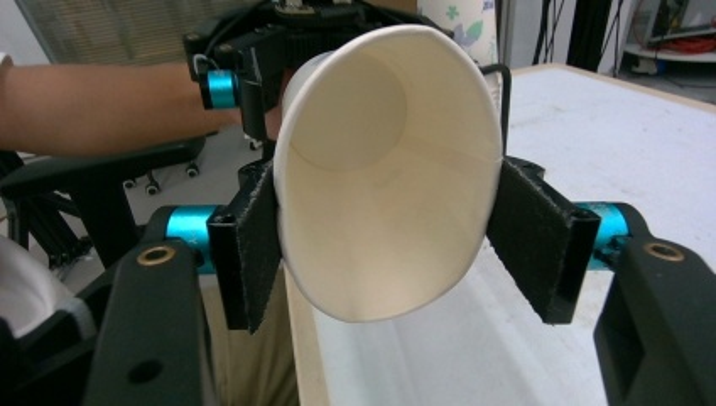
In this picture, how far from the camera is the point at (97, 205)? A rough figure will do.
44 centimeters
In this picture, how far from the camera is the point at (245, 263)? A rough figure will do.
7 centimeters
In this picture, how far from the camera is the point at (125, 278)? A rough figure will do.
6 centimeters
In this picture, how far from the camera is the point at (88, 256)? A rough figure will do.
137 centimeters
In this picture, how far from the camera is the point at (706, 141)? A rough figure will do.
38 centimeters
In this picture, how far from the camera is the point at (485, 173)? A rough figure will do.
11 centimeters
